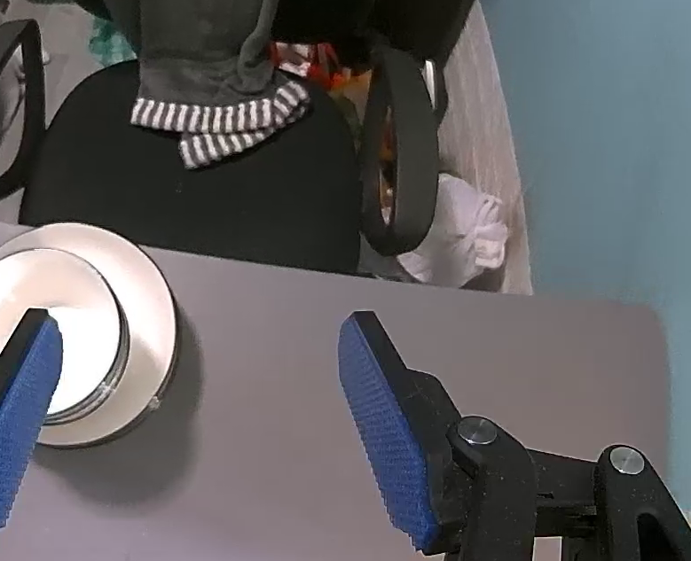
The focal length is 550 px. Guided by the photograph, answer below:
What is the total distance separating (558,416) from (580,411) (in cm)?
2.7

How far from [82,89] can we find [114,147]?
0.406ft

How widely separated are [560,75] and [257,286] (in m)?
0.59

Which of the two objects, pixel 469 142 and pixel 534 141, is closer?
pixel 534 141

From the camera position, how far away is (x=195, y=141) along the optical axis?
713mm

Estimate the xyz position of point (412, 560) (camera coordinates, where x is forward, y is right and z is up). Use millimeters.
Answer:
(396, 65, -223)

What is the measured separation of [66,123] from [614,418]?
78.1 centimetres

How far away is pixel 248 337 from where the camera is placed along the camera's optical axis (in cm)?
42.8

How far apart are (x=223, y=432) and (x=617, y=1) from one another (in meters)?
0.67

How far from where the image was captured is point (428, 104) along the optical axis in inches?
24.69

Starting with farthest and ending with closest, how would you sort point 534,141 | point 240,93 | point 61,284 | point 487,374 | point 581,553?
point 534,141 → point 240,93 → point 487,374 → point 61,284 → point 581,553

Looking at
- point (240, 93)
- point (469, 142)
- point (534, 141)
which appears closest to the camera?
point (240, 93)

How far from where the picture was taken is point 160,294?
1.233 feet

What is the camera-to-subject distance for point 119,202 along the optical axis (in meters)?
0.67

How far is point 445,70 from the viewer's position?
1.24 metres

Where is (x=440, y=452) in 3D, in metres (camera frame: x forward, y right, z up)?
(0.086, 0.016, -0.028)

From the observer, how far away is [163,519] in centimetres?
36.7

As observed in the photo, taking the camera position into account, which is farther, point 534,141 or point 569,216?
point 534,141

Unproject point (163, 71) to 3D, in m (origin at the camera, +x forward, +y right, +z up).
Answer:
(0.720, -0.258, 0.303)

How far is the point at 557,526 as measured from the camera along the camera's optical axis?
8.4cm

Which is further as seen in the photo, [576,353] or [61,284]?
[576,353]

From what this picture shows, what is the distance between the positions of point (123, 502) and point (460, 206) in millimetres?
692

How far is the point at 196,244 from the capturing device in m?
0.68
